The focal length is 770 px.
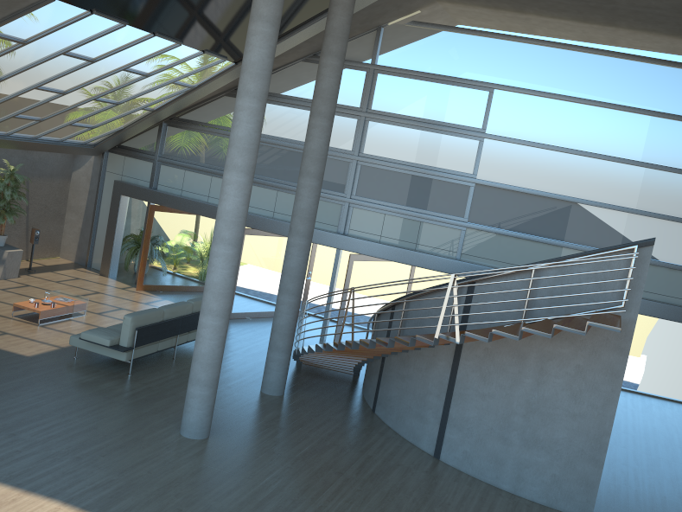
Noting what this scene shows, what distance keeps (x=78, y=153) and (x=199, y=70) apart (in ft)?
15.9

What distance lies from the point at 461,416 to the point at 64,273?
1106 cm

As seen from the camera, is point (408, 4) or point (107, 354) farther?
point (408, 4)

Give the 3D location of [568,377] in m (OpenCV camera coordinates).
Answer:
(2.87, 1.53, 9.59)

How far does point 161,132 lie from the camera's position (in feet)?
57.9

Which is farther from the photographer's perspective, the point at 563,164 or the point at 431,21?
the point at 431,21

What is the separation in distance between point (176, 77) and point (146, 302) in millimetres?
4886

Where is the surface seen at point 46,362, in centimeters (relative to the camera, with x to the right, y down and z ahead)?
(-444, 160, 1185)

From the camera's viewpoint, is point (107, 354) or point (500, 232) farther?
point (500, 232)

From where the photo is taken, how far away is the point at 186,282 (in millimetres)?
18304

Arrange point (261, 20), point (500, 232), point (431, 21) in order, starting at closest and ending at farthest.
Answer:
point (261, 20)
point (500, 232)
point (431, 21)

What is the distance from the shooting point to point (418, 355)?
11170 mm

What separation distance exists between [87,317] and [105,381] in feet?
11.5

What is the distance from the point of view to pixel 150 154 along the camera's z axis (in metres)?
17.9

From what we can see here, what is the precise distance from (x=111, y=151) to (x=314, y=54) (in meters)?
5.90

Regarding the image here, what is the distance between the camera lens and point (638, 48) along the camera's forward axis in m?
15.3

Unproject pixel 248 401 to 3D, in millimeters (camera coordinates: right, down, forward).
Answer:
(-1387, 2190, 11700)

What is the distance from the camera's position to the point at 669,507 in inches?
412

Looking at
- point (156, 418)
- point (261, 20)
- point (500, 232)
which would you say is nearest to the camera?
point (261, 20)

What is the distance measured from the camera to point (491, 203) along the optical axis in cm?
1486

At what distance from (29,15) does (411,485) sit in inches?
318

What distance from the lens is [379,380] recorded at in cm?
1216

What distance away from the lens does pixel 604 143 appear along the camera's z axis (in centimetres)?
1427
